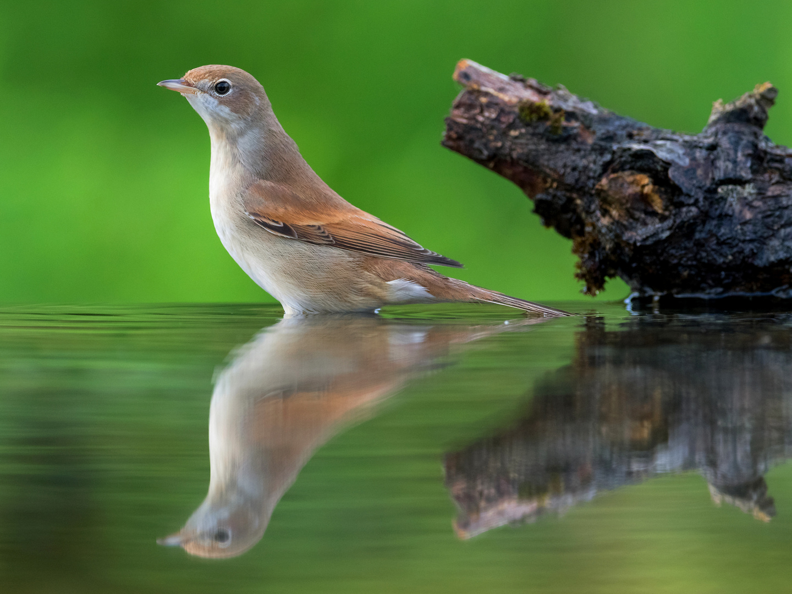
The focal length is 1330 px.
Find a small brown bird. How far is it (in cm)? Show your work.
Pixel: (307, 214)
Edges: (161, 84), (566, 313)
Size in the image = sqrt((566 - 161)^2 + (313 - 84)^2) = 465 px
Actual size ≈ 13.8 cm
Depth = focal length * actual size / size in the image = 1330 * 13.8 / 465 = 39.5 cm
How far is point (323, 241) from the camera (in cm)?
39.0
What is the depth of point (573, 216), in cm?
43.0
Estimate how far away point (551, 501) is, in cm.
20.5
